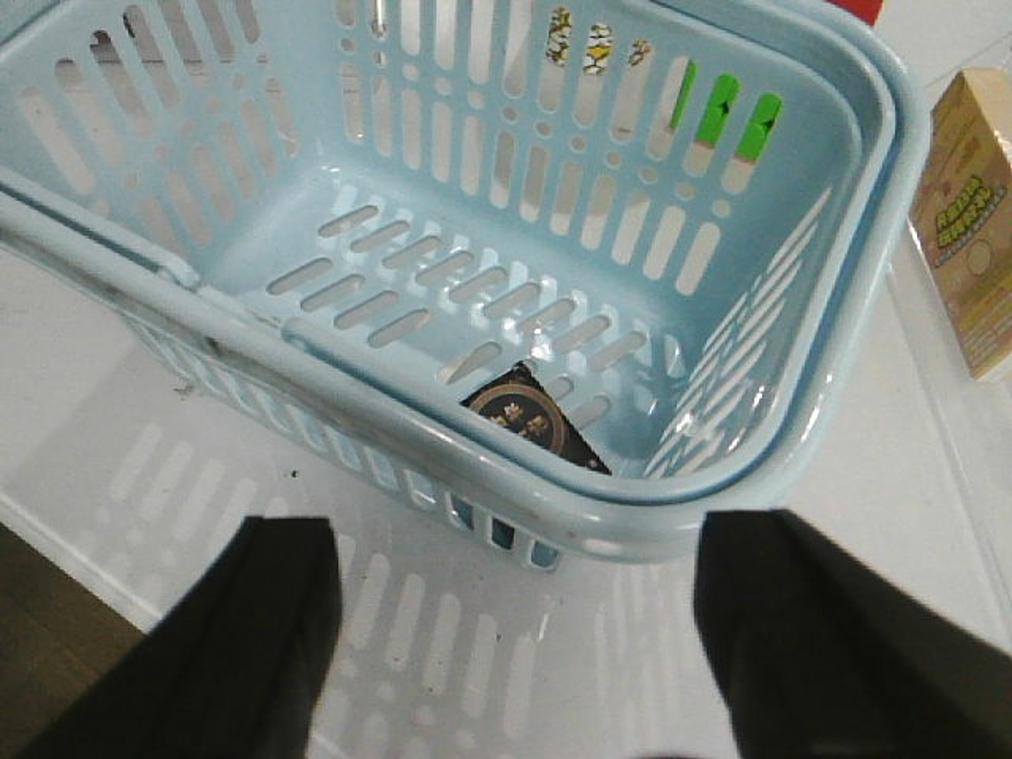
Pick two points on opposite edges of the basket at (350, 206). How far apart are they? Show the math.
True size ≈ 23.4 cm
Edge pixels: (75, 283), (875, 283)
Apparent size = 875 - 75 = 800 px
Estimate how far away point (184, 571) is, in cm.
36.0
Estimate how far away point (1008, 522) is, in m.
0.40
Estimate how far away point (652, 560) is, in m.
0.20
